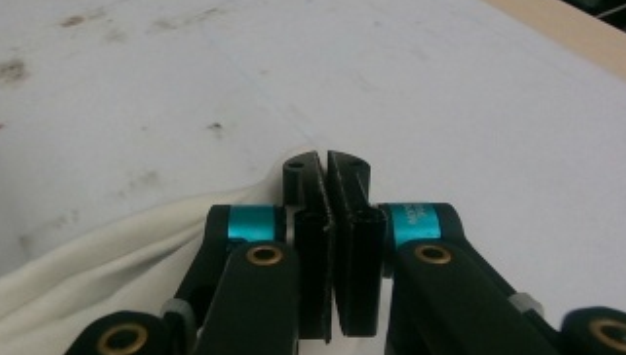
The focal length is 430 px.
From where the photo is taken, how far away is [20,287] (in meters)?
0.179

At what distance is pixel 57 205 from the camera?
0.705 ft

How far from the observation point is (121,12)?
1.085 feet

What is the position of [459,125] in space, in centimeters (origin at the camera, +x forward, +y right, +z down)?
(26.7, 8.9, -3.1)

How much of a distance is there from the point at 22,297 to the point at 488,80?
11.74 inches

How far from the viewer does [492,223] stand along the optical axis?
0.734 ft

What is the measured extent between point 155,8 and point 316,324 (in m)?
0.326

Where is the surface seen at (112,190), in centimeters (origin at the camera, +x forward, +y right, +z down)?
(22.3, -11.0, 0.7)

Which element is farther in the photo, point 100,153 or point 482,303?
point 100,153

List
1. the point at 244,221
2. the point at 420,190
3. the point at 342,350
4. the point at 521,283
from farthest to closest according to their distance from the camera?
the point at 420,190
the point at 521,283
the point at 342,350
the point at 244,221

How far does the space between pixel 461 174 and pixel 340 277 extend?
0.174m

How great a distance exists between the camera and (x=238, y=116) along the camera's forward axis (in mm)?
263

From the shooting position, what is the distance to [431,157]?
0.249m

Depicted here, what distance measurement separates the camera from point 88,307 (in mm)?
183

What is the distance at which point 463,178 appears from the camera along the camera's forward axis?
0.791ft

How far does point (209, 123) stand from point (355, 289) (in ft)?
0.642

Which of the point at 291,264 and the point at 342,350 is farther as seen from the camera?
the point at 342,350

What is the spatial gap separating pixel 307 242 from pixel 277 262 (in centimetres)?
1.4

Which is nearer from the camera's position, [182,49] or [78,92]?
[78,92]

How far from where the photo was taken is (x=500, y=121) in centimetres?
27.1

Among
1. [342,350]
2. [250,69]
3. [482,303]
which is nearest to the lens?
[482,303]

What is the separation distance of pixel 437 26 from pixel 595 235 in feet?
0.617

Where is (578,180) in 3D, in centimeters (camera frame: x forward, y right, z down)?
(24.5, 14.6, 0.2)
